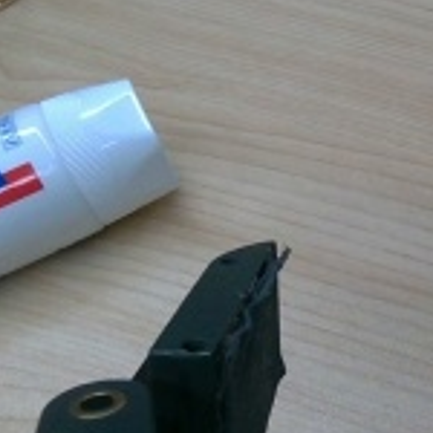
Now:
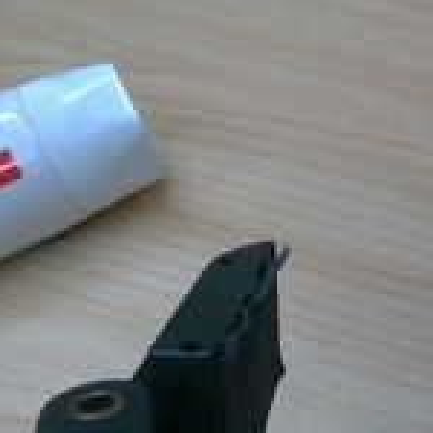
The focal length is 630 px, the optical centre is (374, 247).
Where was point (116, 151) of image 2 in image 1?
[132, 164]
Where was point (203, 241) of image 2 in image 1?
[214, 250]
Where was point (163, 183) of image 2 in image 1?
[175, 194]
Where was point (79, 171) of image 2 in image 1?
[97, 184]
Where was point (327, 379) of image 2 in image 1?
[333, 384]
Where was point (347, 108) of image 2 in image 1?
[353, 122]
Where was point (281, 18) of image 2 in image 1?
[289, 36]
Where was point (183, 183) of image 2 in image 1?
[194, 195]
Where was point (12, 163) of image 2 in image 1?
[34, 175]
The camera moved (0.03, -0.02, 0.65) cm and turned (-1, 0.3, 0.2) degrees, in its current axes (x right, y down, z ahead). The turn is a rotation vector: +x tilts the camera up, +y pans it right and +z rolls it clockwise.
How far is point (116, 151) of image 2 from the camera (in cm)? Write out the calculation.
Same point in image 1: (132, 164)
Lens distortion: small
Corrected for the turn = (132, 164) rotated by (1, -0.3, -0.2) degrees = (127, 153)
Parallax in x = 127 - 116 = 11 px
Pixels from centre = 127 - 374 = -247 px
Depth = (focal length × move right - pixels from centre × move ahead) / parallax = (630 × 0.03 - (-247) × 0.65) / 11 = (18.9 - (-160.55)) / 11 = 179.45 / 11 = 16.3 cm
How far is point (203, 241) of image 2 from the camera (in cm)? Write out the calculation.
Same point in image 1: (214, 250)
Lens distortion: small
Corrected for the turn = (214, 250) rotated by (1, -0.3, -0.2) degrees = (210, 240)
Parallax in x = 210 - 203 = 7 px, too small to triangulate
Depth by eye ≈ 18.1 cm
